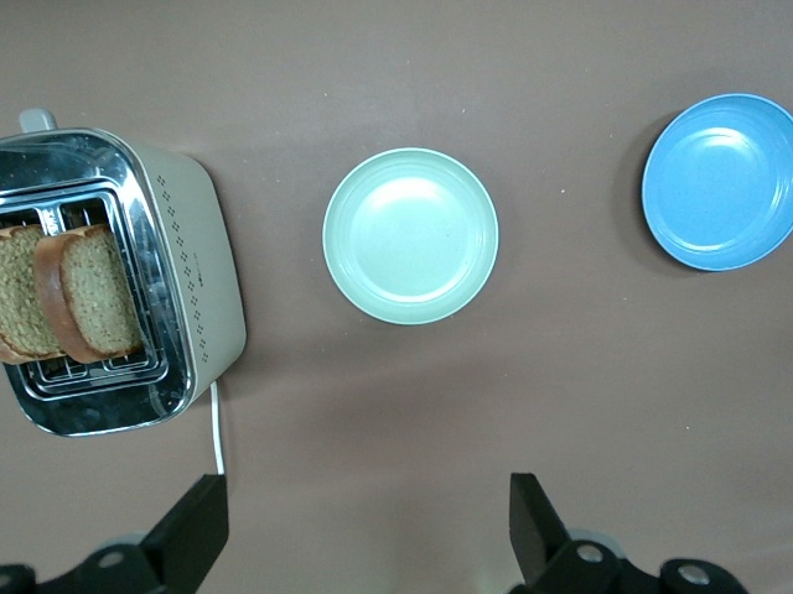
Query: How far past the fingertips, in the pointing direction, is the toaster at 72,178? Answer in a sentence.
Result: Only counting the approach direction, the toaster at 72,178 is forward of the fingertip plane by 21.3 centimeters.
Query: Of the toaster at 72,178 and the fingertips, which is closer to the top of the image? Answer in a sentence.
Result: The toaster at 72,178 is nearer the top of the image than the fingertips.
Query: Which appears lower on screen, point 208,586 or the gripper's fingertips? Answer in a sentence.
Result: In the image, point 208,586 appears lower than the gripper's fingertips.
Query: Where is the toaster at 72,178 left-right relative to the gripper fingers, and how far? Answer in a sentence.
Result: The lateral shift required before the jaws line up with the toaster at 72,178 is 24.2 centimeters left.
